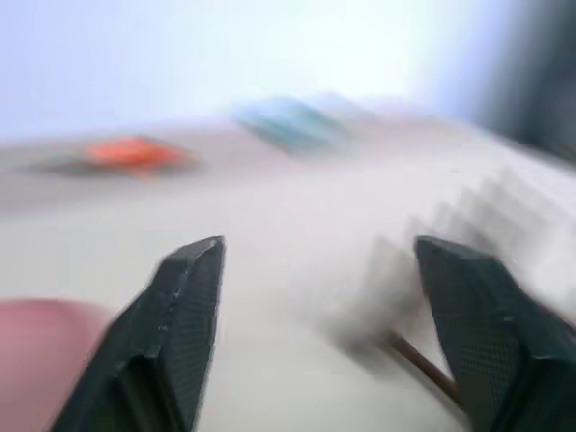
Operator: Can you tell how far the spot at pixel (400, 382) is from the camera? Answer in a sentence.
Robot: Its depth is about 25.2 centimeters.
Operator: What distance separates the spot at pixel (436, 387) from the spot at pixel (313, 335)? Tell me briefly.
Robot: About 9.5 centimeters apart.
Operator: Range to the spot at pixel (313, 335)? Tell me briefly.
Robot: Roughly 27.8 centimeters.
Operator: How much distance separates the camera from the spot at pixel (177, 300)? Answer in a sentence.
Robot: The depth is 6.8 centimeters.
